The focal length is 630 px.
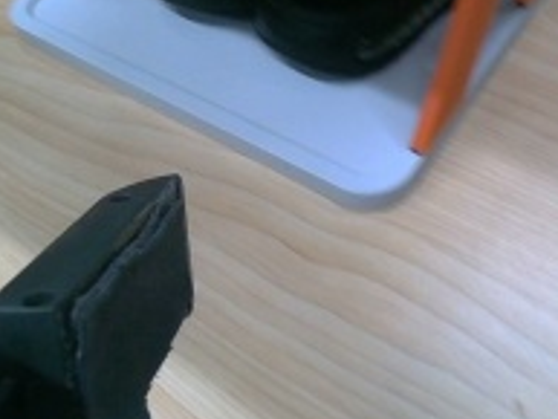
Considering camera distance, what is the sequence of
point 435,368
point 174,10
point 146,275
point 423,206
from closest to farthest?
point 146,275 < point 435,368 < point 423,206 < point 174,10

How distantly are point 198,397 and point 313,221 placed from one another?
0.262ft

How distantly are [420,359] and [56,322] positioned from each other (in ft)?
0.58

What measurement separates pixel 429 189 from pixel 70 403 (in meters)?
0.21

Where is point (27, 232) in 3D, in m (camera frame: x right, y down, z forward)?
(-0.103, 0.009, 0.283)

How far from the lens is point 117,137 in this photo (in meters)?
0.30

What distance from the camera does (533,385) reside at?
8.35 inches

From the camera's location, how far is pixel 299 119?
0.28m

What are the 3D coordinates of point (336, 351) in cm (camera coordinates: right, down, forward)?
(2.2, 5.1, 23.2)

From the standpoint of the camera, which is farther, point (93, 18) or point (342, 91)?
point (93, 18)

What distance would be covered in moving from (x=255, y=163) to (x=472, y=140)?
9.7 centimetres

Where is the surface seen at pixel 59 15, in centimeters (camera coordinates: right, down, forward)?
(-11.5, -10.4, 34.8)

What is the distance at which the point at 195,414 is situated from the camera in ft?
0.75

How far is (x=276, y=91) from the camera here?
0.30 meters

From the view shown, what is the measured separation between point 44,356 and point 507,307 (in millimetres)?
194

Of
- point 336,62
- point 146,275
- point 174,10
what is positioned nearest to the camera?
point 146,275

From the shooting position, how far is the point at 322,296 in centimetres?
24.4

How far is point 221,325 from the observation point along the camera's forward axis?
0.805 feet

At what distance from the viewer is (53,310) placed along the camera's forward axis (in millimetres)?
68

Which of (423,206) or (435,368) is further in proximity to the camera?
(423,206)

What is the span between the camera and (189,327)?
0.25 m

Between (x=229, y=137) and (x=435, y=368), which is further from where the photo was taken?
(x=229, y=137)

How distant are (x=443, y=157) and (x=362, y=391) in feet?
0.35
